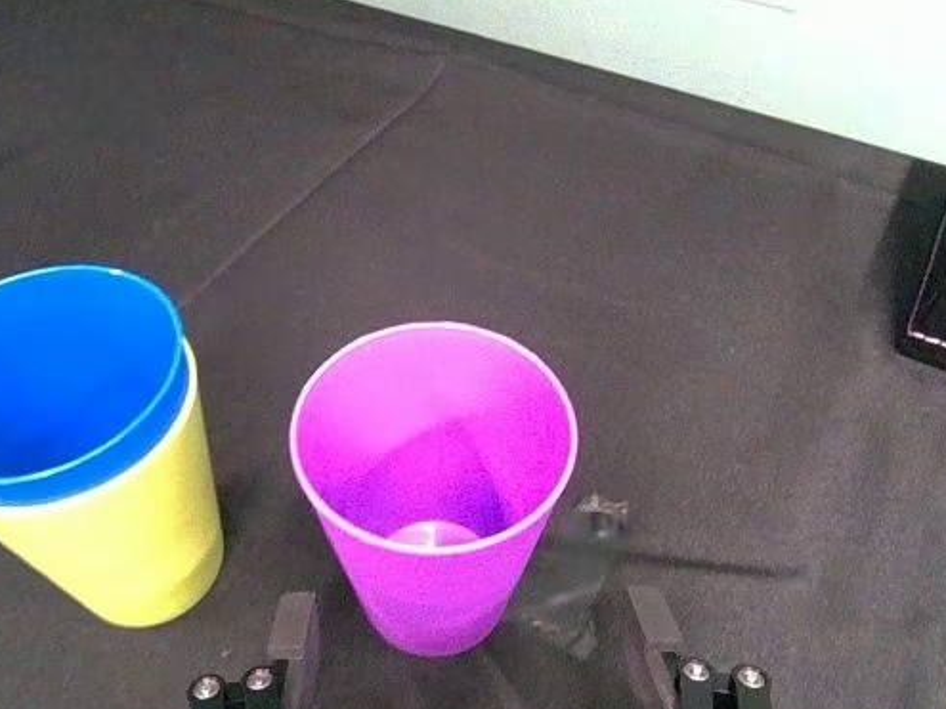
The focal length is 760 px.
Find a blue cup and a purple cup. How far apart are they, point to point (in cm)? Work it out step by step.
Blue cup: pixel (43, 385), depth ≈ 19.8 cm
Purple cup: pixel (434, 432), depth ≈ 21.2 cm
Gap across the image ≈ 10.5 cm
Depth gap = 21.2 - 19.8 = 1.4 cm
Total distance = sqrt(gap across the image^2 + depth gap^2) = sqrt(10.5^2 + 1.4^2) = 10.6 cm
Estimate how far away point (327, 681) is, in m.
0.212
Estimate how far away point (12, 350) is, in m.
0.189
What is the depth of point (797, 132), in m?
0.397
